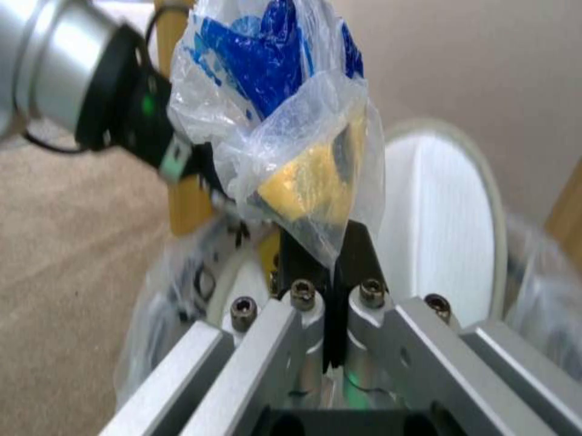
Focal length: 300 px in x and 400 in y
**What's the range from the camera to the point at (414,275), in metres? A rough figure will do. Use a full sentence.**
From the viewpoint of this photo, the point at (414,275) is 0.18 metres away.

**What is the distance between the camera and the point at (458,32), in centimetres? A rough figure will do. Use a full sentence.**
In camera coordinates, the point at (458,32) has a depth of 80 centimetres.

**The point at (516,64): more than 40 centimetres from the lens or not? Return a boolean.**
true

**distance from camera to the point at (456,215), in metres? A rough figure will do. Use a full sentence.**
The distance between the lens and the point at (456,215) is 0.18 metres.

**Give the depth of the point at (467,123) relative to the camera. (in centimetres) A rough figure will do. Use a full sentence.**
The camera sees the point at (467,123) at a depth of 84 centimetres.

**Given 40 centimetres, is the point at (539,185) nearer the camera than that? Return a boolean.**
false

